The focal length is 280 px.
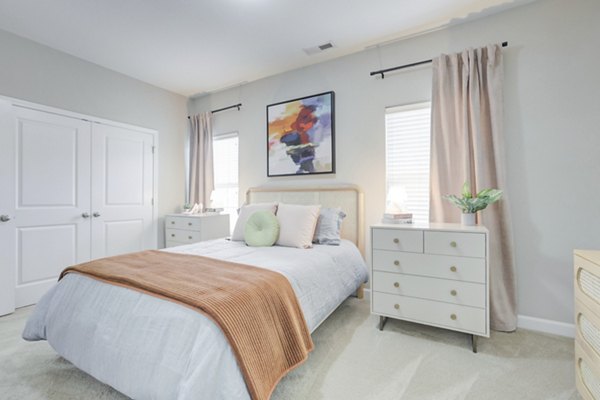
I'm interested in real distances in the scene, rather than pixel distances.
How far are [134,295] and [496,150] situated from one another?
269cm

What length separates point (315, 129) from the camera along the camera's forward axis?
3189 mm

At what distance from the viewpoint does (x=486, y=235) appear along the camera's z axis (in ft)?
6.10

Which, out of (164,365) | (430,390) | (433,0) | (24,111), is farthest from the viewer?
(24,111)

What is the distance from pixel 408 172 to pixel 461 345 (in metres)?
1.51

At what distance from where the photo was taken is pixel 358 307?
105 inches

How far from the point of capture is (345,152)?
10.0ft

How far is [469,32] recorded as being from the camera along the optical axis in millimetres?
2441

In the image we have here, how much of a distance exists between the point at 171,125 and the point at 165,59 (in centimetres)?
115

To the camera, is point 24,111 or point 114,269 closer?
point 114,269

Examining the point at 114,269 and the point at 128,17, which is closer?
the point at 114,269

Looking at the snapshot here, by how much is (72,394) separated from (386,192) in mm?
2721

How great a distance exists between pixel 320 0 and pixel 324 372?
2.65 meters

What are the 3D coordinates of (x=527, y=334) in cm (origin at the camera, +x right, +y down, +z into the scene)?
(173, 102, 213)

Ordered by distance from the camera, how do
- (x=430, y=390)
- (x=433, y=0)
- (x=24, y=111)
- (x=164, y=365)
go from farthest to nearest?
(x=24, y=111)
(x=433, y=0)
(x=430, y=390)
(x=164, y=365)

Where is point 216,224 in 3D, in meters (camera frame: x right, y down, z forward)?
(-1.08, 0.32, 3.64)

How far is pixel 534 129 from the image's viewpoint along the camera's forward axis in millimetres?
2209

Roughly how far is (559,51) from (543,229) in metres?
1.36

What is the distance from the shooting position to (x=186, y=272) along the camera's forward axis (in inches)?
65.2

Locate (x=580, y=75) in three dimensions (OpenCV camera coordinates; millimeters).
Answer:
(2073, -920, 2076)

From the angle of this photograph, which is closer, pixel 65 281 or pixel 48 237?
pixel 65 281

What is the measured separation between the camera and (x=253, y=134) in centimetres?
373

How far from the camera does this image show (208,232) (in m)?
3.50
